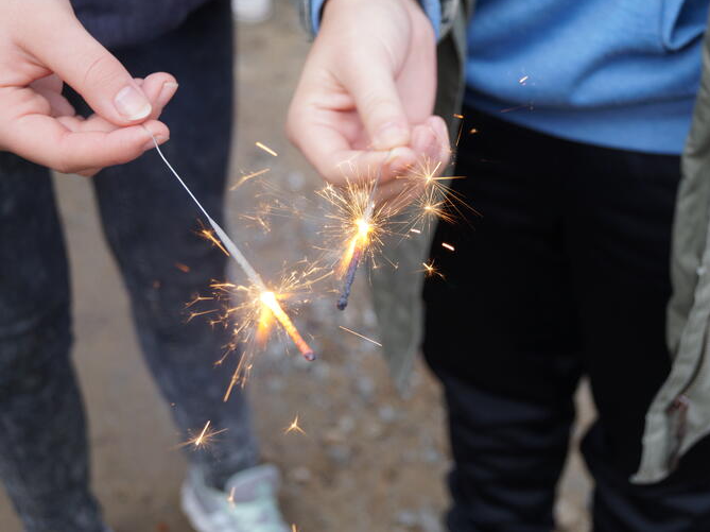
Could you tell me the width of the burnt sparkler stick at (245, 264)? Use centimetres.
0.5 cm

